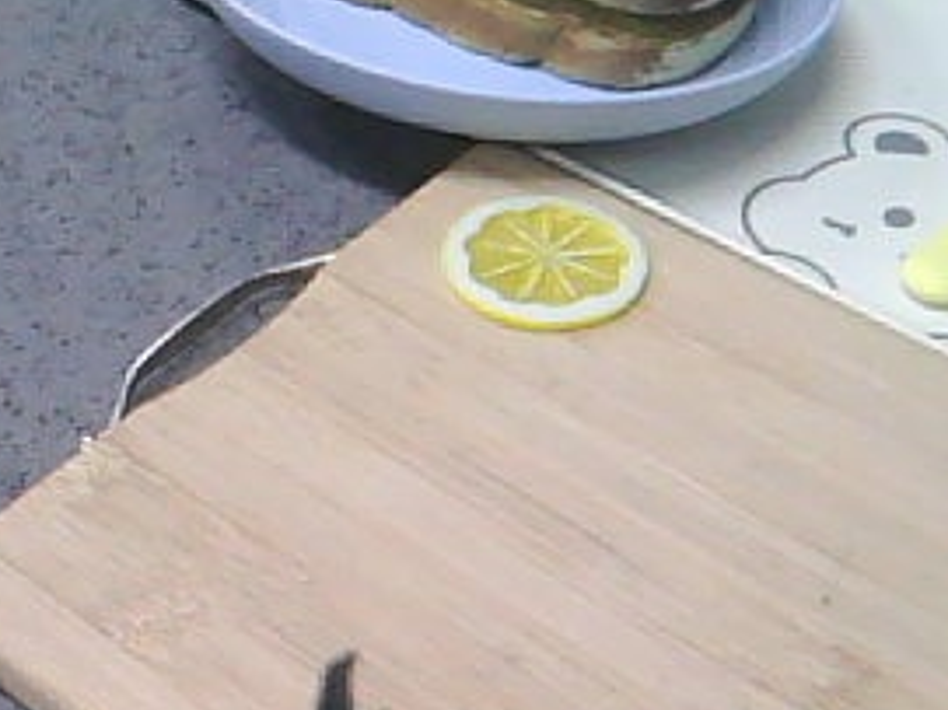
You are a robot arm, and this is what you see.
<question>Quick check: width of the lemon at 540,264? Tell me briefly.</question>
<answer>59mm or so.</answer>
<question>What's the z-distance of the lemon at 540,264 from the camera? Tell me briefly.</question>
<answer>494mm or so.</answer>
